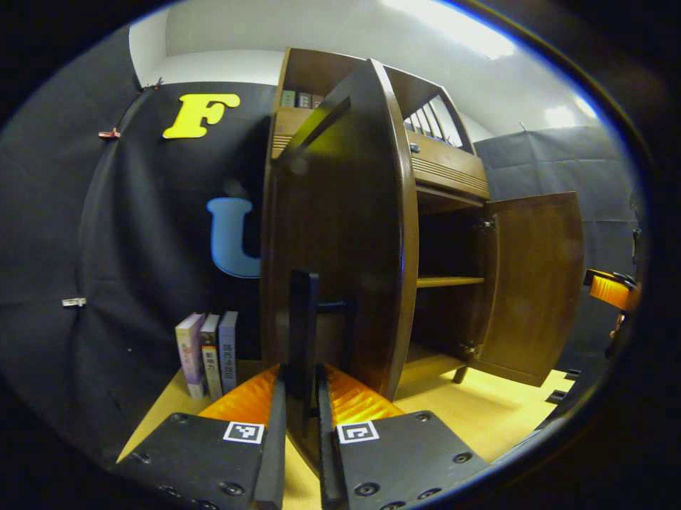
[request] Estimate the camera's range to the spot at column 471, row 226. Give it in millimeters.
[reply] 584 millimeters
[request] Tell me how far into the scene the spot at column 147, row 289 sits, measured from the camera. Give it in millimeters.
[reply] 539 millimeters
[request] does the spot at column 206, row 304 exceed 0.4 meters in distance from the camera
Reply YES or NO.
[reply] YES
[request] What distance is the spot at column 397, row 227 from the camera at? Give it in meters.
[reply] 0.114 meters
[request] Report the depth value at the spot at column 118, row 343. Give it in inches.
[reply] 17.7 inches
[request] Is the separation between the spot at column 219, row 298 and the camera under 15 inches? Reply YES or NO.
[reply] NO
